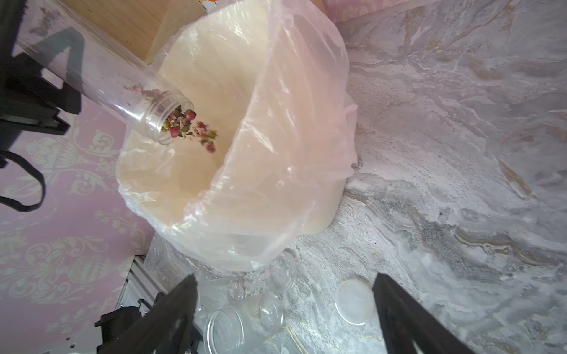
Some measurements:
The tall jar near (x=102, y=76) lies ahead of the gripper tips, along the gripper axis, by 144 mm.
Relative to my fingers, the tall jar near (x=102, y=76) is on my left.
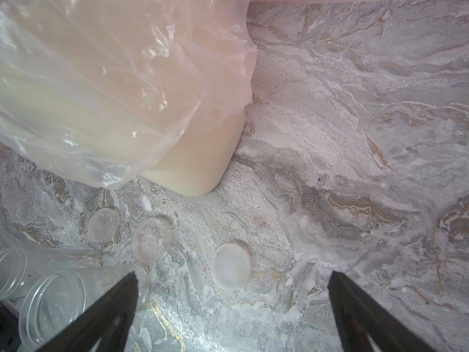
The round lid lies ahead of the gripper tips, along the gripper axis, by 129 mm.
